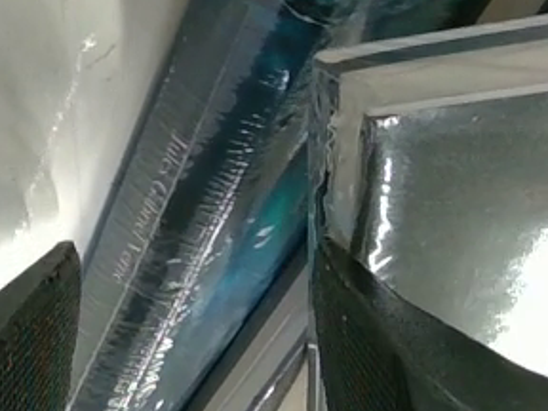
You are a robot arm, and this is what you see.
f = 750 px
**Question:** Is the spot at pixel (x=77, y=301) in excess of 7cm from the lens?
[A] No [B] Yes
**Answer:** B

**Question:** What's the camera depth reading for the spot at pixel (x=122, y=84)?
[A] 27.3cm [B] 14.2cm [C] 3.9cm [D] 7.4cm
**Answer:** B

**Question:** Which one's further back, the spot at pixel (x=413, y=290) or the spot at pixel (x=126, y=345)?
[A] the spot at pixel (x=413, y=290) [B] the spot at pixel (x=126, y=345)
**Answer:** B

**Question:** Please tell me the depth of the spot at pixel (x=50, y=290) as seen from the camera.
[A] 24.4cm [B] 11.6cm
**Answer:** B

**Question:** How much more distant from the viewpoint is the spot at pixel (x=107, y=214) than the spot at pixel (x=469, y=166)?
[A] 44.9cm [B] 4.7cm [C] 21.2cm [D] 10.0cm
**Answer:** B

